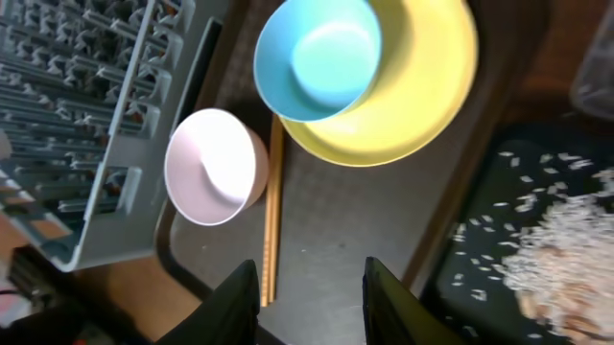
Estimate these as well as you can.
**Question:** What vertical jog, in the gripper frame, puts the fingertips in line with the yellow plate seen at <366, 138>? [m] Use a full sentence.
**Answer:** The TCP, moving up or down in the gripper's own frame to center on the yellow plate seen at <366, 138>, needs to go 0.024 m down.

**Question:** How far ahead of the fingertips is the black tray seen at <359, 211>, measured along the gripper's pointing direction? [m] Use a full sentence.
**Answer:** The axial distance from the jaws to the black tray seen at <359, 211> is 0.186 m.

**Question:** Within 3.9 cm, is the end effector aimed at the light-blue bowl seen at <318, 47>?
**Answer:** no

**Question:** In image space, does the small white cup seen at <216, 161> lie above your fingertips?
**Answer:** Yes.

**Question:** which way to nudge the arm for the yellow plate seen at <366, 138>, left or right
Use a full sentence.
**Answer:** For alignment with the yellow plate seen at <366, 138>, the direction of travel is right.

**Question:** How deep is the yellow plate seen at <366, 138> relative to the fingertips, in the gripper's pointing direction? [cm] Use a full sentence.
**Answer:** The forward offset of the yellow plate seen at <366, 138> from the gripper's fingertips along the tool axis is 21.2 cm.

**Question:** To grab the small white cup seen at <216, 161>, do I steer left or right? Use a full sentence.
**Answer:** Aligning the TCP with the small white cup seen at <216, 161> requires a shift to the left.

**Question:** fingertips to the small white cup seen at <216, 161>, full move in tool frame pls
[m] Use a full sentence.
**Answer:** The hand-frame displacement from the fingertips to the small white cup seen at <216, 161> is 0.104 m left, 0.070 m down and 0.263 m forward.

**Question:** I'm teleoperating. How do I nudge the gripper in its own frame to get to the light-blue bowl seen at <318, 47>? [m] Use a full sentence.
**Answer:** The TCP reaches the light-blue bowl seen at <318, 47> after a tool-frame translation of 0.013 m right, 0.054 m up and 0.271 m forward.

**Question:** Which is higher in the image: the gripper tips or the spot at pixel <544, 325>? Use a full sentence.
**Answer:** In the image, the gripper tips appear higher than the spot at pixel <544, 325>.

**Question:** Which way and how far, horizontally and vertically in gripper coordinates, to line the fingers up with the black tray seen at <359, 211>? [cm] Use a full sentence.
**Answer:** In gripper coordinates, pointing the fingers straight at the black tray seen at <359, 211> calls for a shift of 5.2 cm right and 8.9 cm down.

